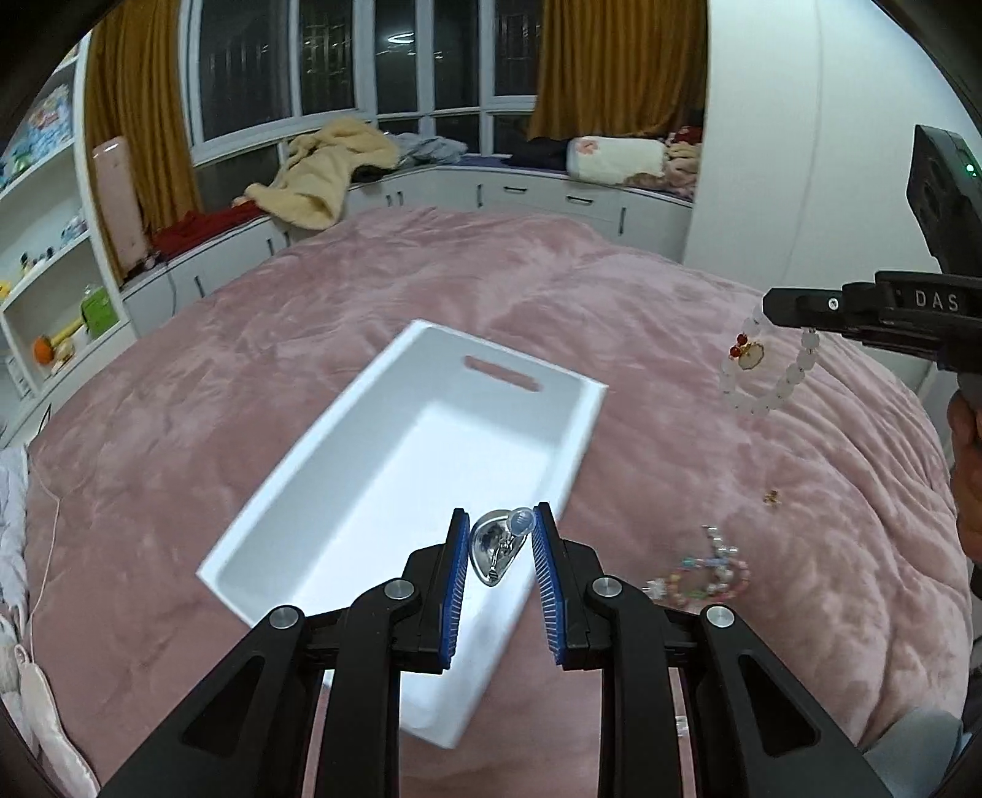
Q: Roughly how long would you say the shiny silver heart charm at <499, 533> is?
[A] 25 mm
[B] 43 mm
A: [A]
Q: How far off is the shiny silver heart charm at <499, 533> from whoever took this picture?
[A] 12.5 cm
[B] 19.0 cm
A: [A]
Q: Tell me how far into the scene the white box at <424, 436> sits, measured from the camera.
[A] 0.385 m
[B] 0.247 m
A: [A]
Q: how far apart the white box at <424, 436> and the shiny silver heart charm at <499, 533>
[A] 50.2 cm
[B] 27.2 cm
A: [B]
